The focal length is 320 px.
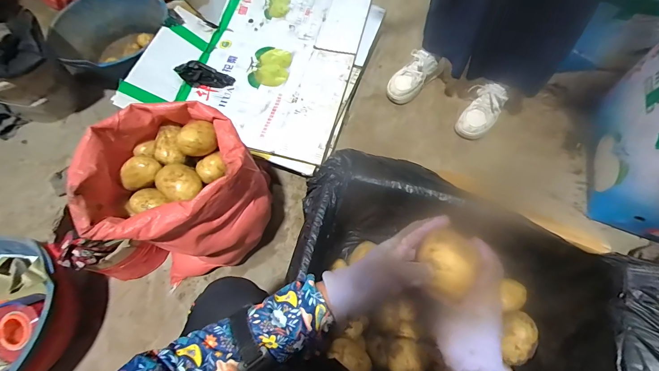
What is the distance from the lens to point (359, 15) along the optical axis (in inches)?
43.93

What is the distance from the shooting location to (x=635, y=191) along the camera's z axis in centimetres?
74.7

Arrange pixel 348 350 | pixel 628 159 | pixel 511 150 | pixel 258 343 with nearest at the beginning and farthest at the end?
pixel 258 343, pixel 348 350, pixel 628 159, pixel 511 150

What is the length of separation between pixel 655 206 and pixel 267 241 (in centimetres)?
96.7

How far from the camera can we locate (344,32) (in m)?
1.109

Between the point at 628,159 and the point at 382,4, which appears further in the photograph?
the point at 382,4

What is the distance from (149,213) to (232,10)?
2.892ft

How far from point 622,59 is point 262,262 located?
1260 mm

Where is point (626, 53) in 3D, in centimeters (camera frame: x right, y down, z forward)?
(90.6, -40.3, 96.4)

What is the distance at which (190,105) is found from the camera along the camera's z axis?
64.0 cm

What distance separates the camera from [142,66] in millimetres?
1012

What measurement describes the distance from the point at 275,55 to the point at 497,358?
1.040m

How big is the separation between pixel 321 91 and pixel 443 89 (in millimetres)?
440

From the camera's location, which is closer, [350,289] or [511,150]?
[350,289]

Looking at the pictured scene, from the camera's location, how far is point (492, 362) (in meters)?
0.323

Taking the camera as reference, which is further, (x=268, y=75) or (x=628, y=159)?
(x=268, y=75)

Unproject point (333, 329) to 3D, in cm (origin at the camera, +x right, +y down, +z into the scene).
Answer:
(0.8, 30.9, 67.8)

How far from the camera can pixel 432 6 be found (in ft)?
2.981

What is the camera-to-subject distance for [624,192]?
2.532ft

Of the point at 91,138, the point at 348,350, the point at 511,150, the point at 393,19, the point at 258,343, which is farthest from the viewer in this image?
the point at 393,19

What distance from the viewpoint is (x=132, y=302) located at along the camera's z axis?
2.825ft

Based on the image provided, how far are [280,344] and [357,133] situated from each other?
2.603 feet

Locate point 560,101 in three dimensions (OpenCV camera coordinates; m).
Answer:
(0.763, -0.278, 1.045)
